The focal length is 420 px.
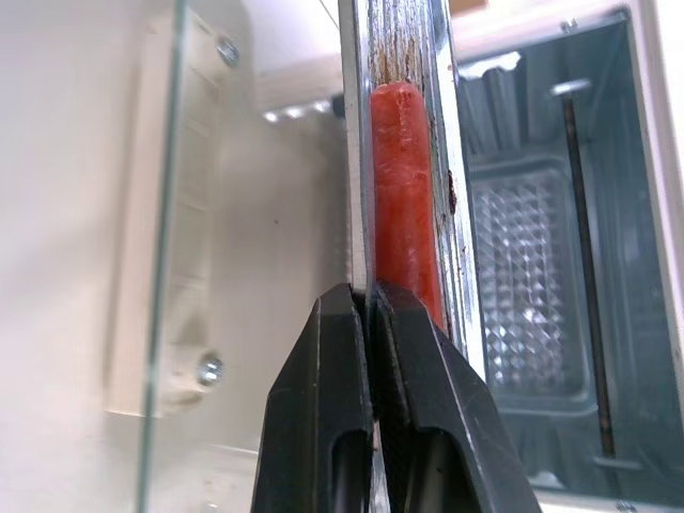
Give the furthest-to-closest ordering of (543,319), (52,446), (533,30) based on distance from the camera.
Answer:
1. (543,319)
2. (533,30)
3. (52,446)

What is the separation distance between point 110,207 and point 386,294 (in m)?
0.145

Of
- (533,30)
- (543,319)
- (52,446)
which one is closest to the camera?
(52,446)

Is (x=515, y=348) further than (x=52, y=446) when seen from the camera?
Yes

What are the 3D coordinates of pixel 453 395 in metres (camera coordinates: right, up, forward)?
(0.017, -0.021, 0.062)

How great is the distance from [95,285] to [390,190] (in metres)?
0.131

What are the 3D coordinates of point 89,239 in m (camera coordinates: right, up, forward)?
(-0.101, 0.007, 0.171)

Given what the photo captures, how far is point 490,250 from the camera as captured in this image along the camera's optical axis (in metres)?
0.415

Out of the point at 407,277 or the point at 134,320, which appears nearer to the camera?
the point at 407,277

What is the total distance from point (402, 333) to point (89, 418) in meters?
0.147

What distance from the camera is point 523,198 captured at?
0.411 meters

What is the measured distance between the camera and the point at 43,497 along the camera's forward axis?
144mm

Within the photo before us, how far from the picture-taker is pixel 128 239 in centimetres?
18.3

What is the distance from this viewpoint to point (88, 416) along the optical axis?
0.160m

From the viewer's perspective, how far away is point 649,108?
20.9cm

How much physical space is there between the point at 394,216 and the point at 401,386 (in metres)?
0.053

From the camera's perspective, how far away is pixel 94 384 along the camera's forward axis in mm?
164

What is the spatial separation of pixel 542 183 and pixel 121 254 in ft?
1.218

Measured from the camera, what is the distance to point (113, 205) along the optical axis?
0.592 feet

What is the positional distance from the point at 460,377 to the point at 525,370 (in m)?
0.362

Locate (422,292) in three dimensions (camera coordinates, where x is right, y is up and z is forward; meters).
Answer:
(0.022, -0.009, 0.109)

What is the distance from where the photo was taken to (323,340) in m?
0.070
